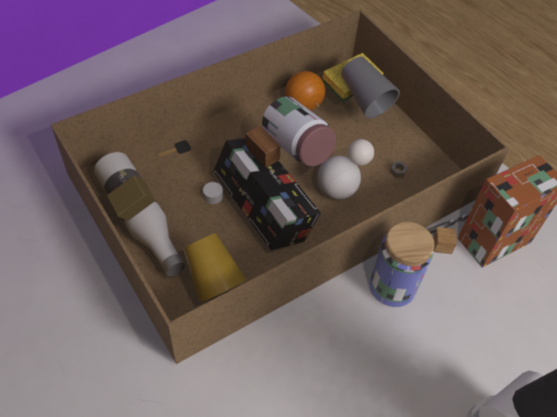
Which is closer to where the photo was taken from, the jar seen at column 401, row 263 or the nut seen at column 397, row 172? Answer in a sentence.
Pretty sure it's the jar.
Tell me the distance from the viewpoint to the ball seen at column 338, row 177. (Unit: m) No need to be exact. Tell me briefly.
Close to 1.05 meters.
Determine the additional camera distance of the point at column 254, row 94 over the cube seen at column 444, row 240. (Unit: m) No need to be exact. Tell me briefly.
About 0.20 meters.
What depth does the camera see the point at column 201, row 121 at (m)? No need to be exact. Answer in a sentence.
That's 1.19 meters.
Depth ordering question: the point at column 278, row 153 in front of the point at column 138, row 65 relative to the camera? (yes/no)
Yes
